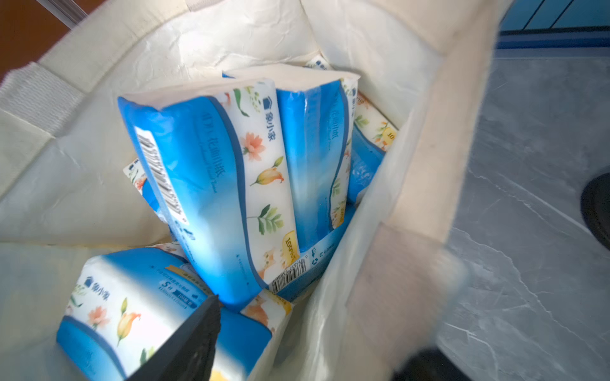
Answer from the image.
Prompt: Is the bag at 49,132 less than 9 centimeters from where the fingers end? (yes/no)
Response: no

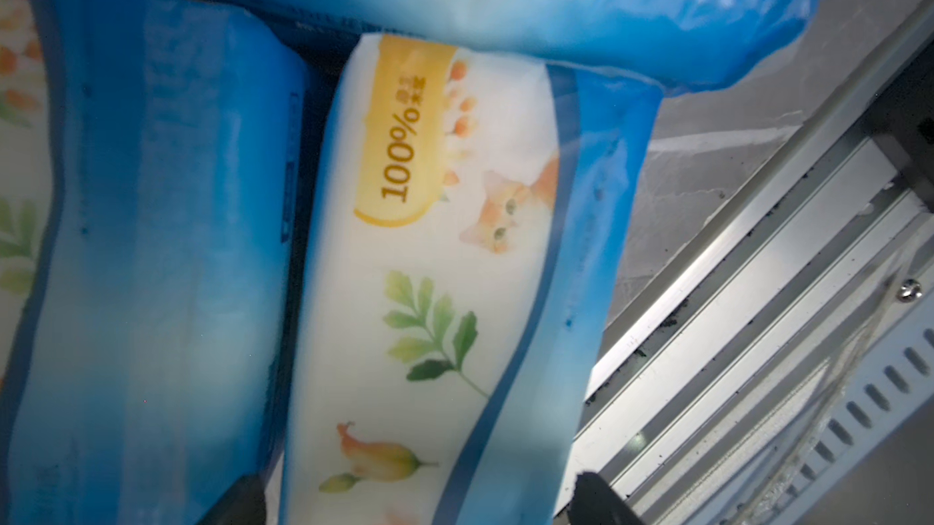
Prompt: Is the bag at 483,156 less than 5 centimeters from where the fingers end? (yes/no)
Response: no

